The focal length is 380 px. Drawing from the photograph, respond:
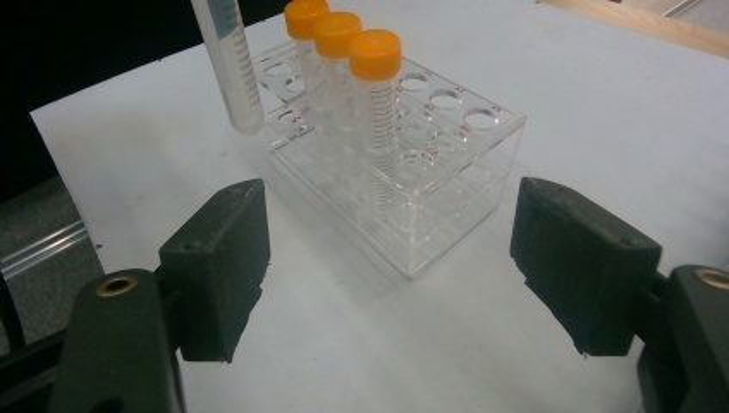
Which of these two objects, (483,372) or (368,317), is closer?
(483,372)

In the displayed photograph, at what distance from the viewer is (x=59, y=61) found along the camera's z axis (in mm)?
838

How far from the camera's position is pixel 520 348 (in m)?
0.19

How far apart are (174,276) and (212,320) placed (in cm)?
1.1

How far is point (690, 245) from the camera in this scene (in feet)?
0.71

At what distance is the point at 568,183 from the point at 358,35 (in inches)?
7.21

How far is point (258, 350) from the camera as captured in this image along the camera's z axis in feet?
0.64

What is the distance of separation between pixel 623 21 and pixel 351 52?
0.44 meters

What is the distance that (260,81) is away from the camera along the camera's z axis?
0.23 meters

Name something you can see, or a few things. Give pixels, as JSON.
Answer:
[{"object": "clear rack", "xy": [447, 197]}]

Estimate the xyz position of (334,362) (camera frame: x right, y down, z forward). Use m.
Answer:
(-0.015, 0.078, 0.188)

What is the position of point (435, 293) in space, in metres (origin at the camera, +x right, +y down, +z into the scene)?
(0.040, 0.049, 0.208)

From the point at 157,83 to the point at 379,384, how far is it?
34.9 cm

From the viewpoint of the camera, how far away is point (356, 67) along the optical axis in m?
0.14

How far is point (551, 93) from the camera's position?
31.7cm

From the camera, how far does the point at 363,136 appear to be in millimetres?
180

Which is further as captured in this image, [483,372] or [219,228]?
[483,372]

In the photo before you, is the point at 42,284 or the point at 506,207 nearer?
the point at 506,207
